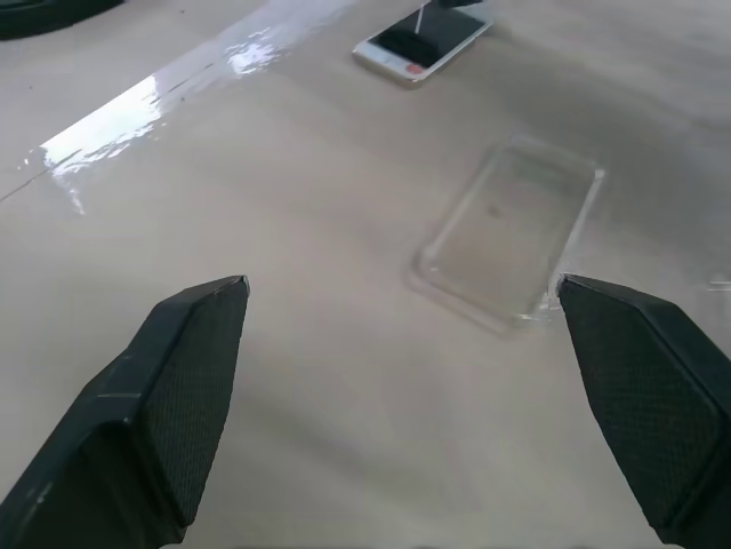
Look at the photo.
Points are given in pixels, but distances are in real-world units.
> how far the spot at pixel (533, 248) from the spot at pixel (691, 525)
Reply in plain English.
Straight-line distance, the spot at pixel (533, 248) to the spot at pixel (691, 525): 168 millimeters.
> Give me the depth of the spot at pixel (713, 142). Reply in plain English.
The estimated depth of the spot at pixel (713, 142) from the camera is 276 millimeters.
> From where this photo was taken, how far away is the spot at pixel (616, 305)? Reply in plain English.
Along the camera's viewing axis, the spot at pixel (616, 305) is 79 millimeters out.
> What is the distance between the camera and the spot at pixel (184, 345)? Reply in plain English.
The range from the camera to the spot at pixel (184, 345) is 68 millimeters.
